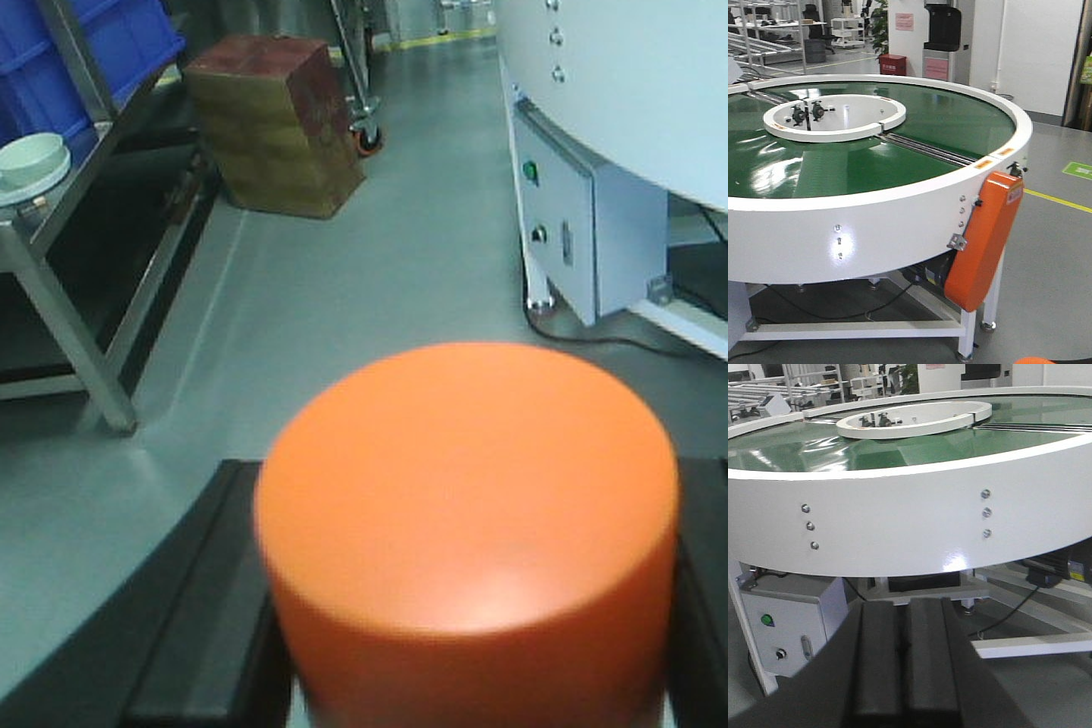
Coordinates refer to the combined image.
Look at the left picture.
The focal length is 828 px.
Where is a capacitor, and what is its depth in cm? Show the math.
Pixel: (468, 508)
Edge pixels: (258, 535), (677, 535)
Size in the image = 677 - 258 = 419 px
Real size ~ 4.2 cm
Distance from the camera = focal length * real size / size in the image = 828 * 4.2 / 419 = 8.3 cm
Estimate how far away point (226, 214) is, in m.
2.136
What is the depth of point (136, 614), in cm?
8.3
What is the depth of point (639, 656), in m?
0.084
